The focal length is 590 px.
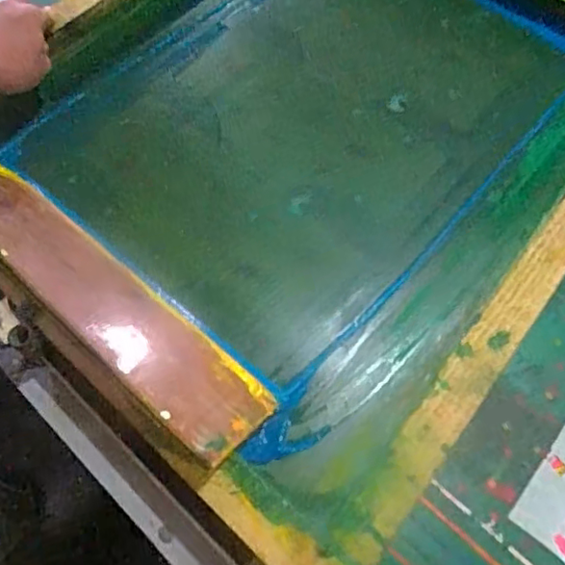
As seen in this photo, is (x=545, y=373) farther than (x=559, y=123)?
No

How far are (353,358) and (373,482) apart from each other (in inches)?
4.40

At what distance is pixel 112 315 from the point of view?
503 mm

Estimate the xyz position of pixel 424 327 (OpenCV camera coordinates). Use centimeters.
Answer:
(13.0, 3.9, 56.5)

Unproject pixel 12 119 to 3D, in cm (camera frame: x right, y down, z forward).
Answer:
(-33.1, -19.8, 68.4)

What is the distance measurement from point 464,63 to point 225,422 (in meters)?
0.509

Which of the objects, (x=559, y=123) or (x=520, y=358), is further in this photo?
(x=559, y=123)

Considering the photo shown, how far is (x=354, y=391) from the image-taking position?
541mm

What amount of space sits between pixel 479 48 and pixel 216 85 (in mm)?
324

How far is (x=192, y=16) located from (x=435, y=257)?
44.6cm

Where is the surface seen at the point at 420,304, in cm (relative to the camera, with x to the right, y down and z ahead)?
(12.8, 1.9, 57.3)

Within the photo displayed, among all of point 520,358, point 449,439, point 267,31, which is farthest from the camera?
point 267,31

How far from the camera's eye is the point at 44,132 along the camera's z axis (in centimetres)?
66.1

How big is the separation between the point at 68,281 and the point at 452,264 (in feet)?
1.199

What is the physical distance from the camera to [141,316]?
1.703ft

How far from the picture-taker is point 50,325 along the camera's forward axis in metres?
0.497

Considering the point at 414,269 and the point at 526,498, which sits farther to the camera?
the point at 414,269

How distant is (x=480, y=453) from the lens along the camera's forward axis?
0.527 metres

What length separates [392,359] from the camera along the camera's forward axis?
55.3cm

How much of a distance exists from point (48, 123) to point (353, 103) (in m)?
0.362

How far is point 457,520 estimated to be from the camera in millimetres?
508

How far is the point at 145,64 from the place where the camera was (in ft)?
2.313

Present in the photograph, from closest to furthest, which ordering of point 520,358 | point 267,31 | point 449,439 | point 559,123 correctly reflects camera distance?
point 449,439 → point 520,358 → point 559,123 → point 267,31
